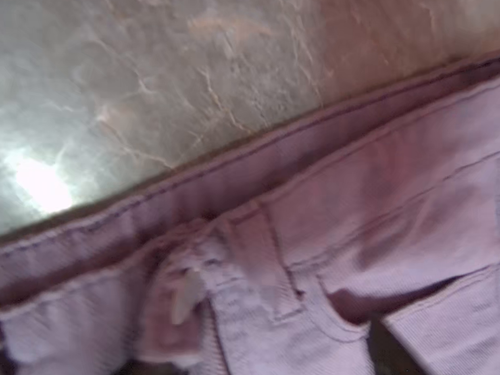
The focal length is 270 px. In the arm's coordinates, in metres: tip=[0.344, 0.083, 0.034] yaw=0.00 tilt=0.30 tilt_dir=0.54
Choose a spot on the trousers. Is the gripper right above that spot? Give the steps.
Trousers: at (361, 217)
Going straight down, the gripper lands at: (261, 308)
Offset right in the image ≈ 0.041 m
Offset up in the image ≈ 0.029 m
Image right, in the arm's axes = (cos(yaw), sin(yaw)) = (cos(0.00), sin(0.00)) = (1.000, 0.000)
Image up, in the arm's axes = (-sin(yaw), cos(yaw)) = (0.000, 1.000)
Move = offset right × image right + offset up × image up = 0.041 × (1.000, 0.000) + 0.029 × (0.000, 1.000) = (0.041, 0.029) m
Target = tip + move = (0.344, 0.083) + (0.041, 0.029) = (0.385, 0.112) m
Distance to move = √(0.041² + 0.029²) = 0.050 m
Lined up (within 0.02 m)? 0.050 ≥ 0.02, so no
